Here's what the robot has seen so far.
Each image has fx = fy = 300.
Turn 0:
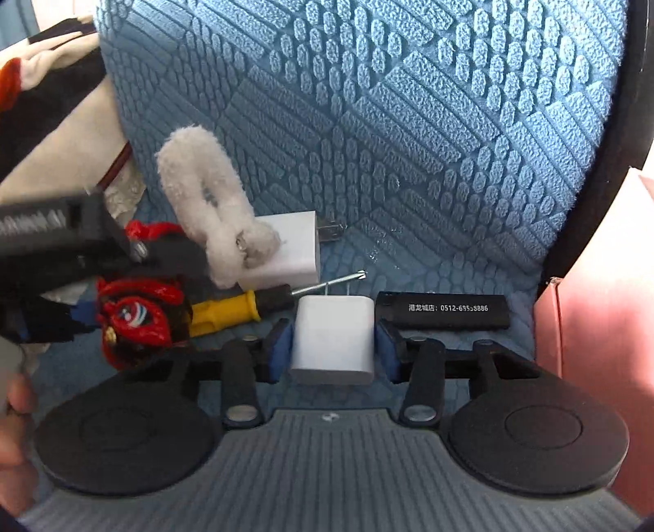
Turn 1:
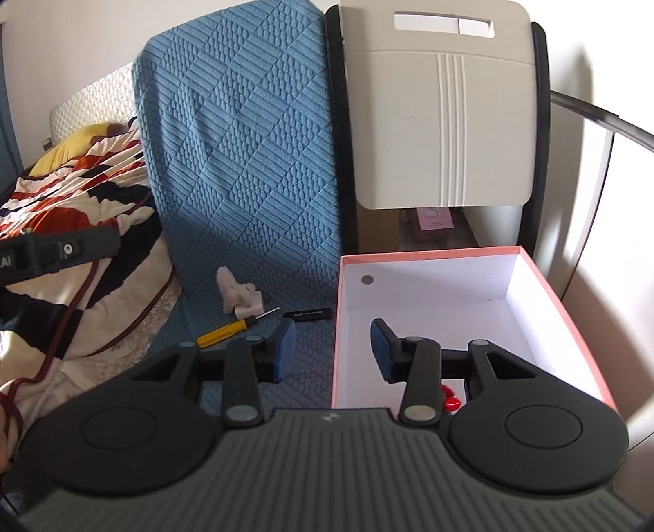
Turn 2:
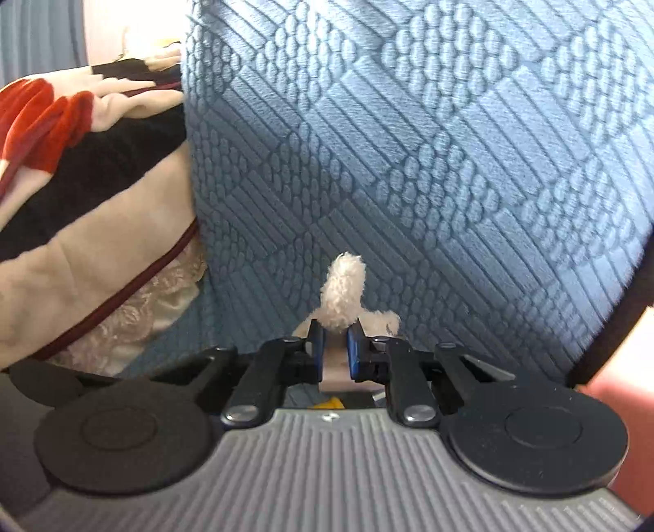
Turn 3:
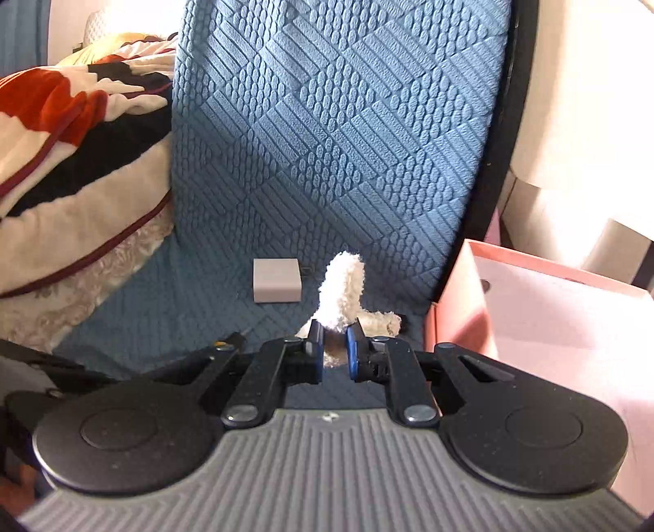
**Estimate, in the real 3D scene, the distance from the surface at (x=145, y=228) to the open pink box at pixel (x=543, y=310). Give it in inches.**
The distance of the surface at (x=145, y=228) from the open pink box at pixel (x=543, y=310) is about 19.4 inches.

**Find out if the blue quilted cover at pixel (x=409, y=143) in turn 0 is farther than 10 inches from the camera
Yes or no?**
no

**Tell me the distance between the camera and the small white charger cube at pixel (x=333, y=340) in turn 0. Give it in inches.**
The camera is separated from the small white charger cube at pixel (x=333, y=340) in turn 0 by 4.6 inches.

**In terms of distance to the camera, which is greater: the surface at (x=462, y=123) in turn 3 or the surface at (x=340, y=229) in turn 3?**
Ranking the surface at (x=462, y=123) in turn 3 and the surface at (x=340, y=229) in turn 3 by depth, the farther comes out as the surface at (x=340, y=229) in turn 3.

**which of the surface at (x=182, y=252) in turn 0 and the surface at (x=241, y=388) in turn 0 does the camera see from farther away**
Of the surface at (x=182, y=252) in turn 0 and the surface at (x=241, y=388) in turn 0, the one with the larger depth is the surface at (x=182, y=252) in turn 0.

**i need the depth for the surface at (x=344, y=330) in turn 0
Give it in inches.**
The surface at (x=344, y=330) in turn 0 appears at a camera distance of 4.7 inches.

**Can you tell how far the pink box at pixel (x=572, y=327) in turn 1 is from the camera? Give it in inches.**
The depth of the pink box at pixel (x=572, y=327) in turn 1 is 11.3 inches.

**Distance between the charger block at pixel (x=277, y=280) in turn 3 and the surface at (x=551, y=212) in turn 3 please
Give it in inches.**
Measured in 3D, the distance from the charger block at pixel (x=277, y=280) in turn 3 to the surface at (x=551, y=212) in turn 3 is 38.3 inches.

